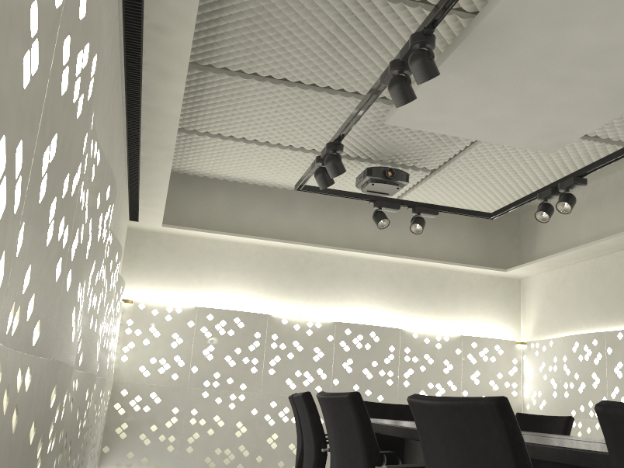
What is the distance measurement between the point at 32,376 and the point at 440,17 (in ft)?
5.95

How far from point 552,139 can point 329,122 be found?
4.81ft

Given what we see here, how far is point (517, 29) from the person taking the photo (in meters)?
2.62

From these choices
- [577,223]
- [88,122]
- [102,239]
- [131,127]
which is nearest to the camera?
[88,122]

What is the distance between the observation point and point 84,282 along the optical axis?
2.01 metres

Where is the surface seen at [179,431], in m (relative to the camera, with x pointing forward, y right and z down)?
(5.48, -1.04, 1.55)

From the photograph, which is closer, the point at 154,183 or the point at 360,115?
the point at 360,115

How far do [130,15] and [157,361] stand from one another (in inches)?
141

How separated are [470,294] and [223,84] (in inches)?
136

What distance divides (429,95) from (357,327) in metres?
3.13

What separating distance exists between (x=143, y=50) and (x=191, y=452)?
3.67 metres

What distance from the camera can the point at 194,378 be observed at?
5.59m

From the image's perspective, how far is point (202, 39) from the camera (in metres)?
3.57

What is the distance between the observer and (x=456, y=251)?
258 inches

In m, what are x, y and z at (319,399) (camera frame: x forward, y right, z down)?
(2.39, 0.03, 0.57)

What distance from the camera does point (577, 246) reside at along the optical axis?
5835 millimetres

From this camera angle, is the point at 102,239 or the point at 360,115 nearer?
the point at 102,239

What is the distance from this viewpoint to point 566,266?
234 inches

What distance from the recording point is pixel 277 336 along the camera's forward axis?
583 centimetres

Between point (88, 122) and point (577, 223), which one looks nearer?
point (88, 122)

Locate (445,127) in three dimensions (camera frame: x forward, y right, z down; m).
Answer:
(3.59, 0.70, -0.56)

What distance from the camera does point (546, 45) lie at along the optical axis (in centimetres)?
272

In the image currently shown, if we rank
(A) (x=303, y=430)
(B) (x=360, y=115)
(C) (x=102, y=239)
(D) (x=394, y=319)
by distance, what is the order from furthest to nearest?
(D) (x=394, y=319), (B) (x=360, y=115), (A) (x=303, y=430), (C) (x=102, y=239)
